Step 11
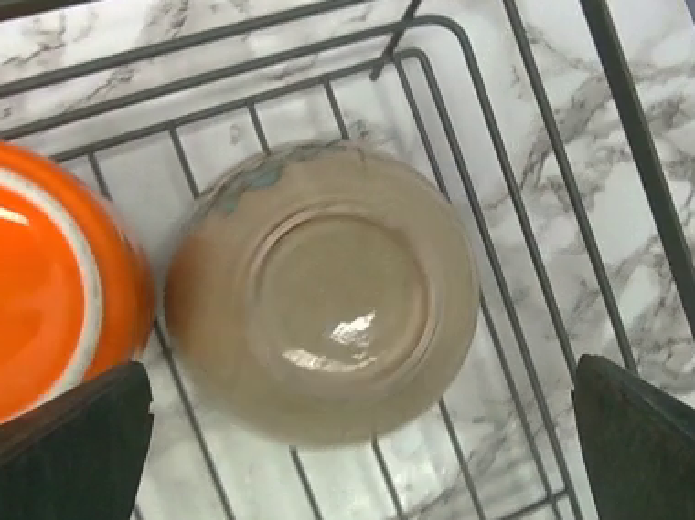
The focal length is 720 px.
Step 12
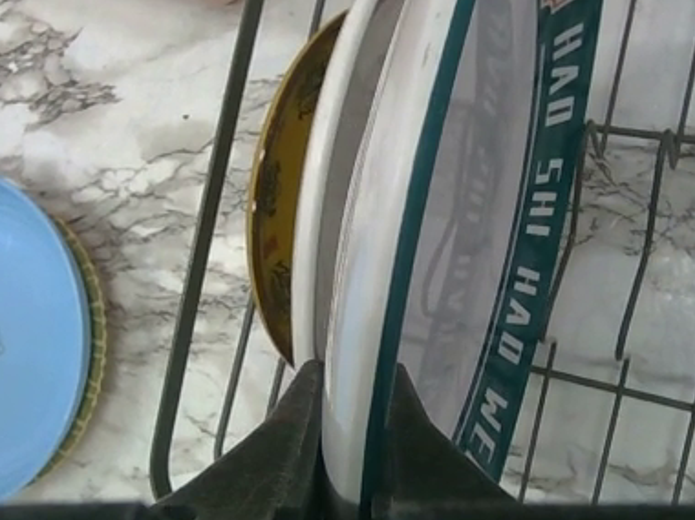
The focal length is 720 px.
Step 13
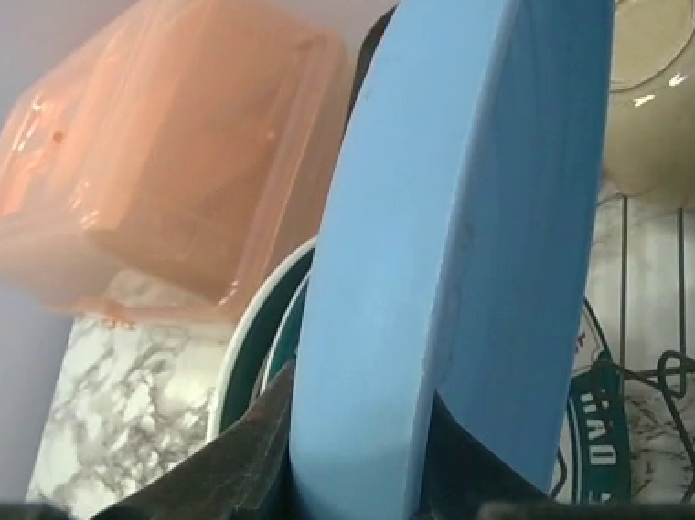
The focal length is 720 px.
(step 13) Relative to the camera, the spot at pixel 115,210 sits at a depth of 40.7 cm.
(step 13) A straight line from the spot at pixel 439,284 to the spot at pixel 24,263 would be 55.4 cm long.
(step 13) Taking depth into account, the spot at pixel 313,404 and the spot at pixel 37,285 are 62.2 cm apart.
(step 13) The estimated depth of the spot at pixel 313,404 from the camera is 8.7 cm.
